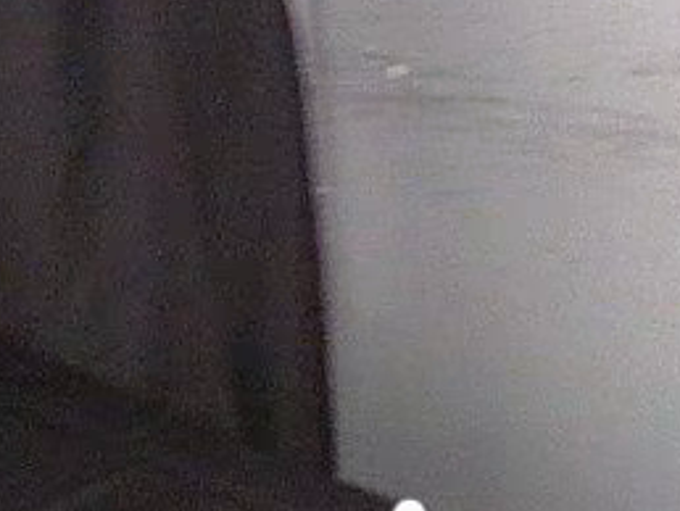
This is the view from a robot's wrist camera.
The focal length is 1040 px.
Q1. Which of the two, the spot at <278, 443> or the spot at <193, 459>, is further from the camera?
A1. The spot at <278, 443>.

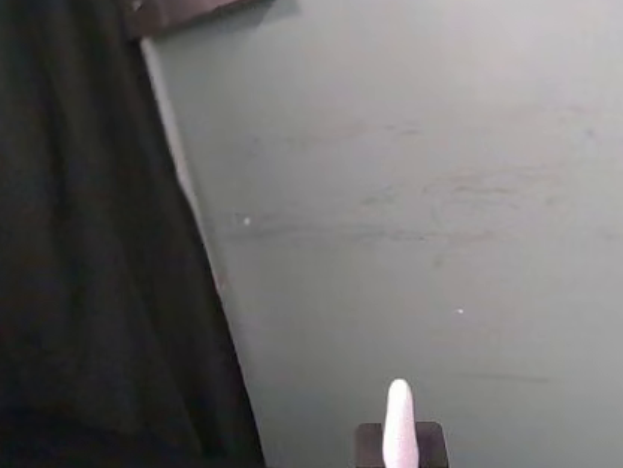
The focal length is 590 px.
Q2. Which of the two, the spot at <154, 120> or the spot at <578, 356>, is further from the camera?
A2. The spot at <154, 120>.

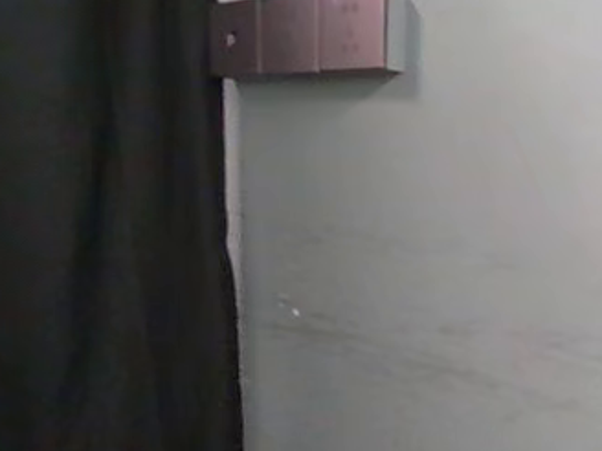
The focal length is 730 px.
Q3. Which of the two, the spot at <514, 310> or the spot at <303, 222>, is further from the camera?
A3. The spot at <303, 222>.

